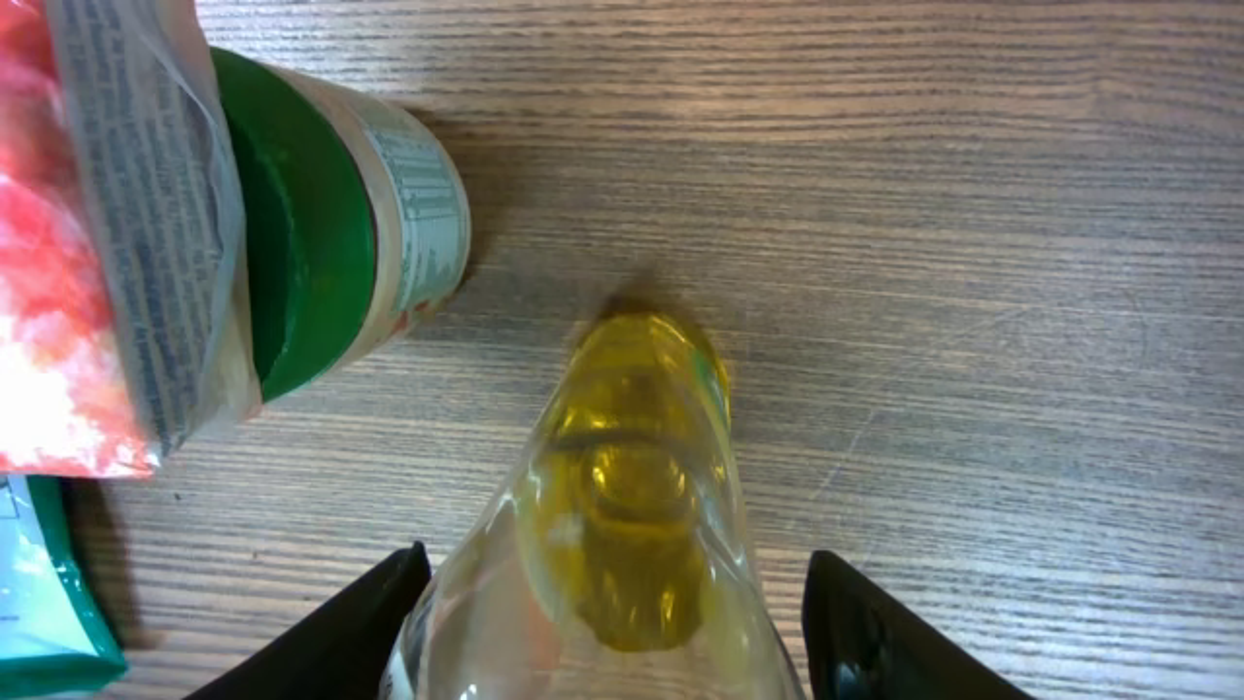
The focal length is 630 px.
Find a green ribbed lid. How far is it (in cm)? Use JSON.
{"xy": [308, 205], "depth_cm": 9.8}
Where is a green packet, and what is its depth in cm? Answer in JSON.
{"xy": [59, 644], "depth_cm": 22.3}
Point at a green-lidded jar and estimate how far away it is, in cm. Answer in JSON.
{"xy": [352, 183], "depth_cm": 11.2}
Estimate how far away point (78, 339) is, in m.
0.075
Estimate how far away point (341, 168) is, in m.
0.110
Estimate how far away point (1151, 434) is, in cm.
17.0
